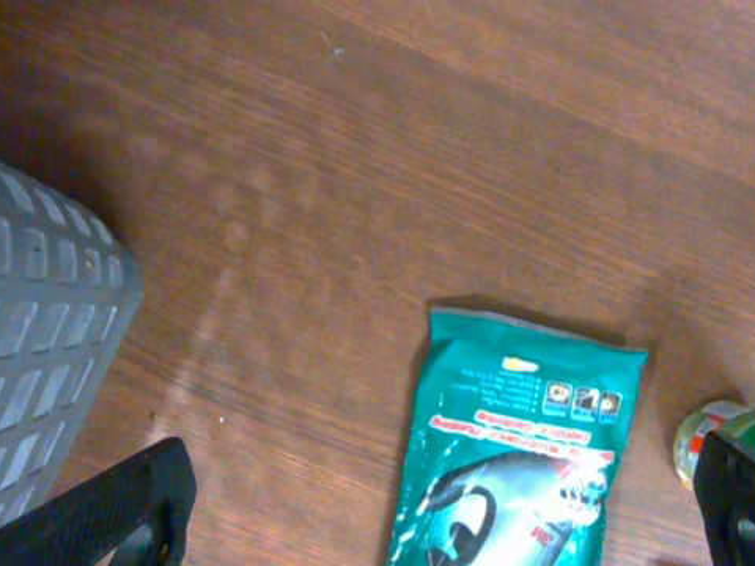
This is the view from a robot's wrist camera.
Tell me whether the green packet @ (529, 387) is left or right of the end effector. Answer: Right
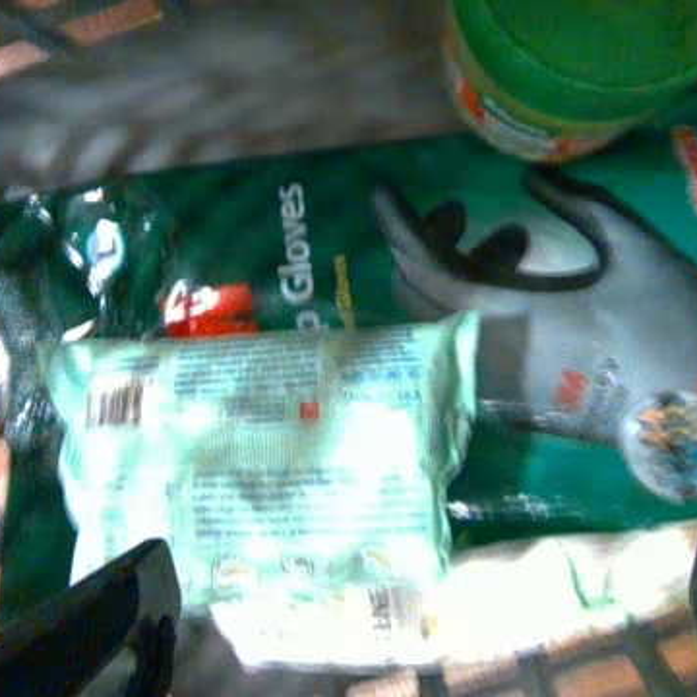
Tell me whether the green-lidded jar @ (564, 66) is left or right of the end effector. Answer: Right
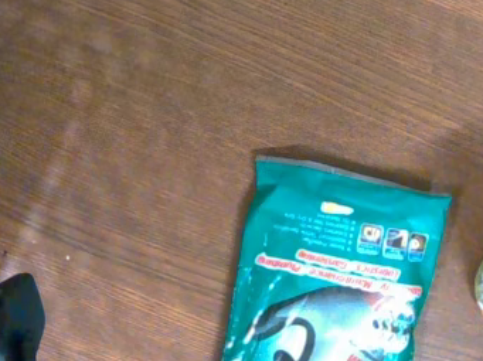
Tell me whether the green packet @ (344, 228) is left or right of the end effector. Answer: Right
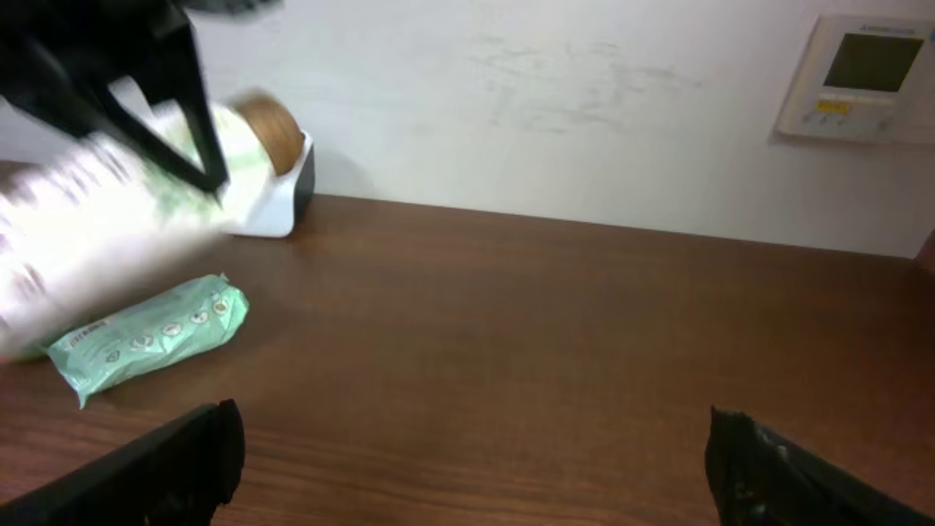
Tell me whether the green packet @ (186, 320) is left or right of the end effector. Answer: Left
